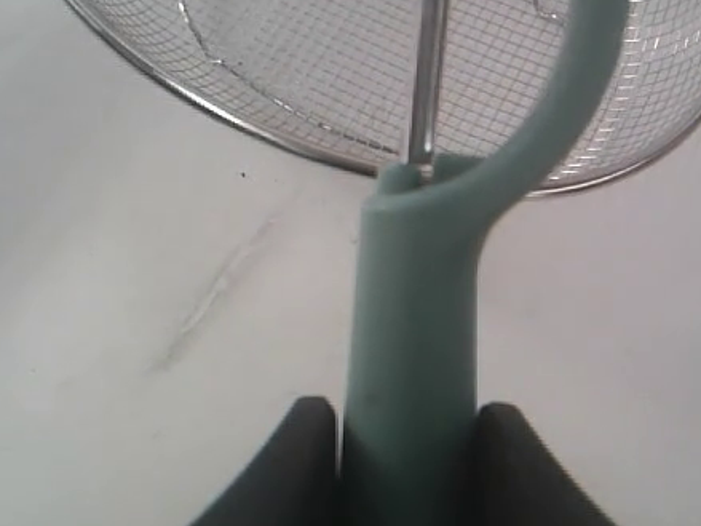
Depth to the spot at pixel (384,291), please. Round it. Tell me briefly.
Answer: 0.11 m from the camera.
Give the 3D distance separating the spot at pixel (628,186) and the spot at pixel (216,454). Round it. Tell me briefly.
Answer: Just about 0.21 m.
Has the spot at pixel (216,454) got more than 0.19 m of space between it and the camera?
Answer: yes
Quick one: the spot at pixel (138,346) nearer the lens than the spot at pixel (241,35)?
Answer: yes
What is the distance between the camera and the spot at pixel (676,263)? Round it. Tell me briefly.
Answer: Approximately 0.33 m.
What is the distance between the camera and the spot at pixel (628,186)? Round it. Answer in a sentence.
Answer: That's 0.35 m.
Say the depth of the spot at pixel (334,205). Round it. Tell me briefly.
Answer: Looks like 0.35 m.
